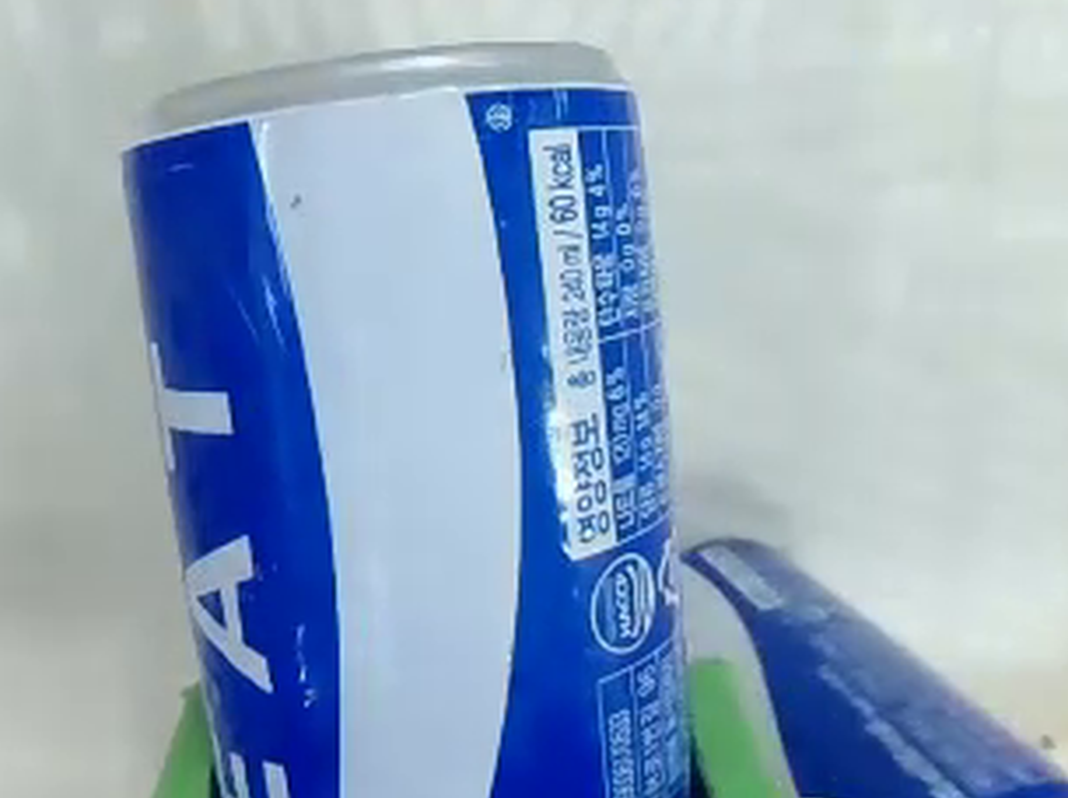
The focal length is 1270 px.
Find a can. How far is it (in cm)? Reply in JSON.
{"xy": [393, 246], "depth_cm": 10.0}
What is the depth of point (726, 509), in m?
0.286
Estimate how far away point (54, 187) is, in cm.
24.9
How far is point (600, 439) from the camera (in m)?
0.106
